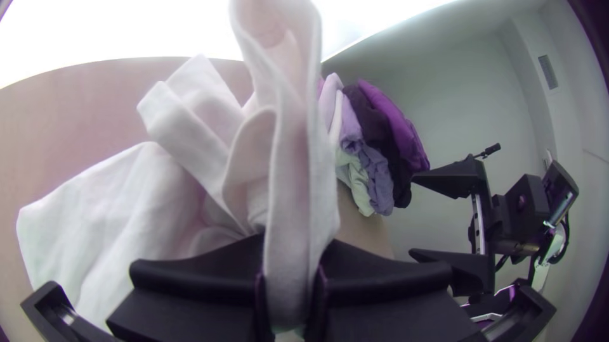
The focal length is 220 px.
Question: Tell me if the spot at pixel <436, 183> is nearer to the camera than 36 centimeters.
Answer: Yes.

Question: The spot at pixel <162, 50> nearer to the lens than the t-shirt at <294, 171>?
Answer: No.

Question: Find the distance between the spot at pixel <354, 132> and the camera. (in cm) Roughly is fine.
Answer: Roughly 35 centimeters from the viewpoint.

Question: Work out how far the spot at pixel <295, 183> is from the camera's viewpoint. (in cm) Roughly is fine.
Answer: The depth is 7 centimeters.

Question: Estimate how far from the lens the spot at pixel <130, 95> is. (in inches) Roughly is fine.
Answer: 7 inches or so.

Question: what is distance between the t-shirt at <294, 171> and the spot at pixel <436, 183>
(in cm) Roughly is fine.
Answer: My estimate is 20 centimeters.

